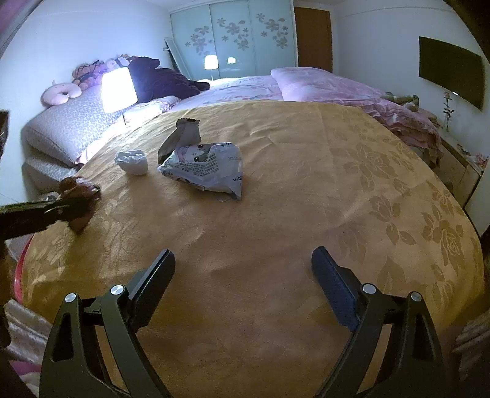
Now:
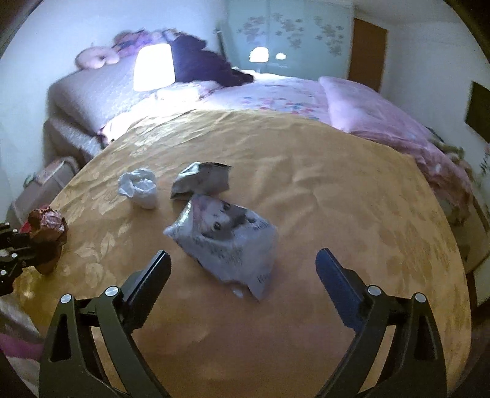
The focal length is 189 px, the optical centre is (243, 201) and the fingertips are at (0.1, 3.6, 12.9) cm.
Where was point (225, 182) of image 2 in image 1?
[197, 135]
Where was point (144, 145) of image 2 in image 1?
[126, 144]
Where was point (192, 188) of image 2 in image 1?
[173, 147]
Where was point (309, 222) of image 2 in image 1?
[268, 152]
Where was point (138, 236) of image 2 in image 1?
[137, 192]
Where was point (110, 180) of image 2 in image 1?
[104, 171]
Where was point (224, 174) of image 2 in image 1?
[196, 128]
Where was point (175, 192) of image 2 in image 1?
[160, 156]
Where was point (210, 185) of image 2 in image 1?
[186, 139]
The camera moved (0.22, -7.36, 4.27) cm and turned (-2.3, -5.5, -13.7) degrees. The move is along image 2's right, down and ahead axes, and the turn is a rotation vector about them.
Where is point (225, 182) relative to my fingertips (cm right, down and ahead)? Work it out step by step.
In image 1: (197, 135)
Lens distortion: too large to triangulate
Depth by eye ≈ 15.4 cm
Right of the camera = (x − centre x) × depth ÷ focal length = (225 − 243) × 15.4 ÷ 189 = -1.5 cm
Down from the camera = (y − centre y) × depth ÷ focal length = (182 − 201) × 15.4 ÷ 189 = -1.5 cm
From the fingertips = (right, down, depth) − fingertips = (-1.5, -1.5, 15.4) − (0.1, 3.6, 12.9) = (-1.6, -5.1, 2.5) cm
Between the fingers? no
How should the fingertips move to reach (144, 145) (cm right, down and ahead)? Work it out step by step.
In image 1: (126, 144)
Lens distortion: too large to triangulate
Depth by eye ≈ 25.9 cm
Right of the camera ≈ -15.7 cm
Down from the camera ≈ -8.8 cm
From the fingertips = (right, down, depth) − fingertips = (-15.7, -8.8, 25.9) − (0.1, 3.6, 12.9) = (-15.8, -12.4, 13.0) cm
Between the fingers? no
